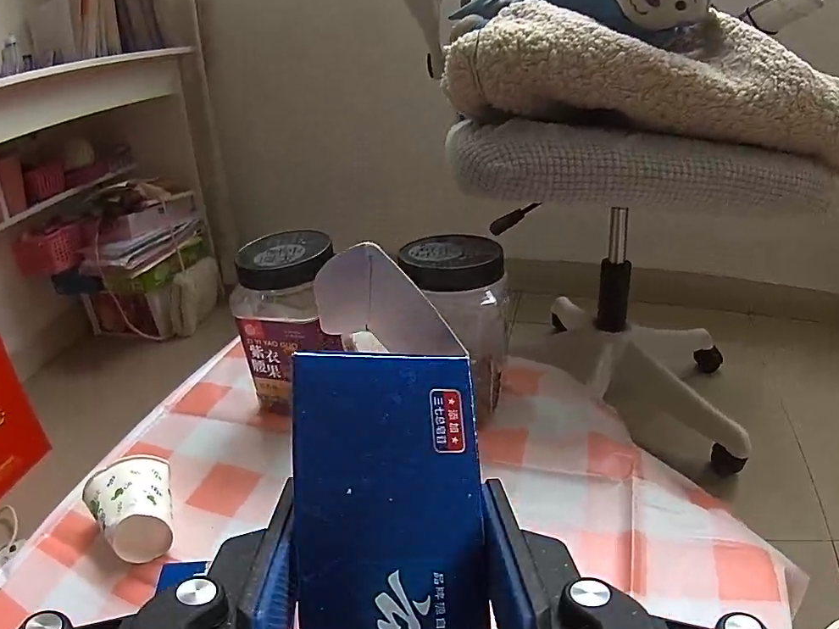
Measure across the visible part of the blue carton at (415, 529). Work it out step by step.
Real size ~ 3.9 cm
Endpoints: (293, 538), (482, 525)
Apparent size = sqrt((482 - 293)**2 + (538 - 525)**2) = 189 px
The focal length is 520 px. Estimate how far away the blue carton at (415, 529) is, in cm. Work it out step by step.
Distance from the camera = focal length * real size / apparent size = 520 * 3.9 / 189 = 10.7 cm
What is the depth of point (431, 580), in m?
0.100
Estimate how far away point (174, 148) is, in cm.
128.1
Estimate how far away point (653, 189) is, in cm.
43.9
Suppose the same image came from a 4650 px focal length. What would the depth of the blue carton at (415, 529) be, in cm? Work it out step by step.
Distance from the camera = focal length * real size / apparent size = 4650 * 3.9 / 189 = 96.0 cm
